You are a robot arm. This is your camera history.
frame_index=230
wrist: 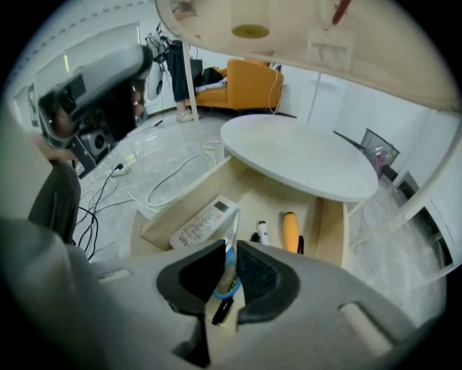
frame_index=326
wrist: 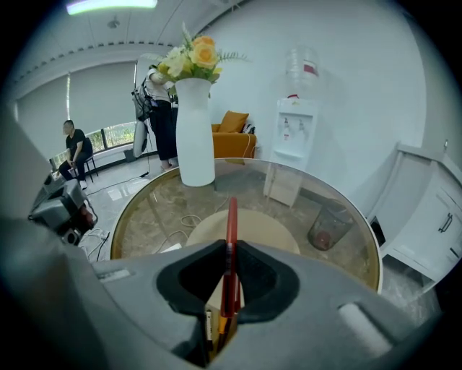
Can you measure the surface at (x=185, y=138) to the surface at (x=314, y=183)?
16.9 inches.
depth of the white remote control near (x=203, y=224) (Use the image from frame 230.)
7.1 inches.
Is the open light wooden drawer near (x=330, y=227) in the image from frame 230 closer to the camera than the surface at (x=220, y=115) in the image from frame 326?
Yes.
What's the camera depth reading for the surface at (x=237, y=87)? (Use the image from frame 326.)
45.2 inches.
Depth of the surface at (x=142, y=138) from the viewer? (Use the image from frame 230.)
35.3 inches.
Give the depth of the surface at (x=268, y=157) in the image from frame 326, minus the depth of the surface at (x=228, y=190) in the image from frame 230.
37.9 inches.
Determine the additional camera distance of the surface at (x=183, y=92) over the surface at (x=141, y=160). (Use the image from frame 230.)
13.1 inches.
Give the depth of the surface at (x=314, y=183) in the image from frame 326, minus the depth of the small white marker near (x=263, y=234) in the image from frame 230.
6.5 inches.
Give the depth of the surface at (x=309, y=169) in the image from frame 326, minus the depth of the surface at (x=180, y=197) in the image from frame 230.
30.7 inches.
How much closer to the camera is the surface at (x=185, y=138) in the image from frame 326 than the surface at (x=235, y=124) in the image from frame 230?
3.1 inches.
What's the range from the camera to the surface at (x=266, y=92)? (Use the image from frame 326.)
37.3 inches.
